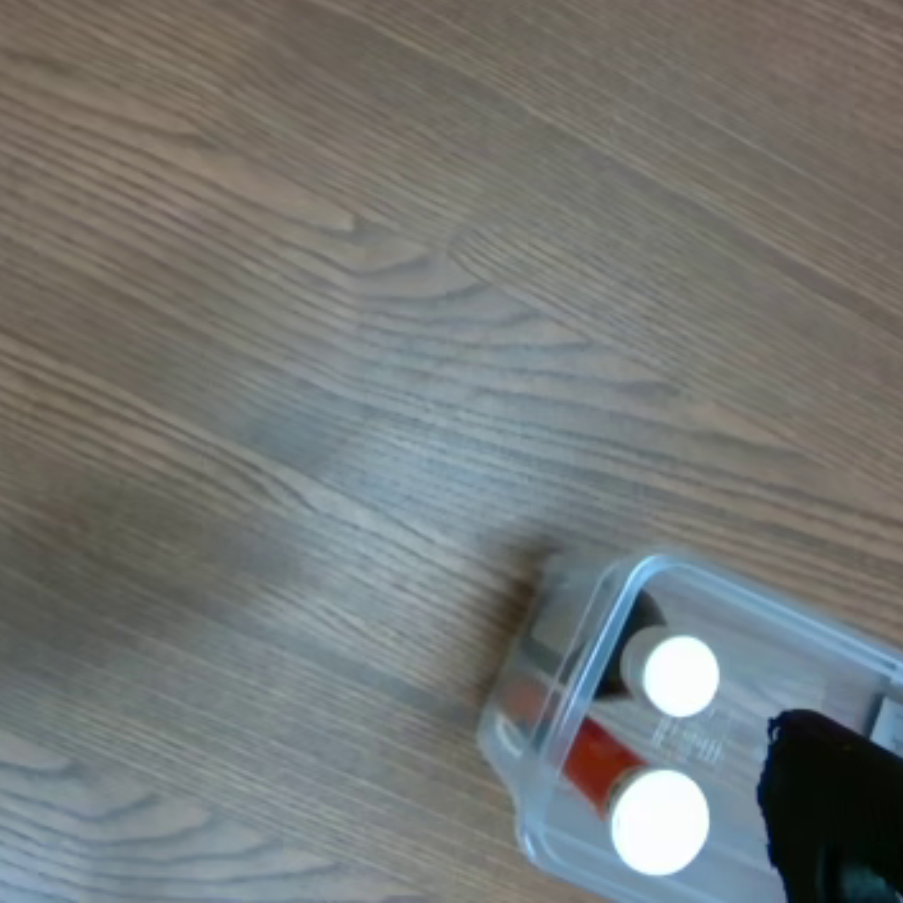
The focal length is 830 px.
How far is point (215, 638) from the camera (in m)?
0.384
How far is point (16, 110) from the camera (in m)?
0.370
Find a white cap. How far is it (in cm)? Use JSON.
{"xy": [656, 812], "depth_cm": 27.3}
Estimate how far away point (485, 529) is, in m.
0.407
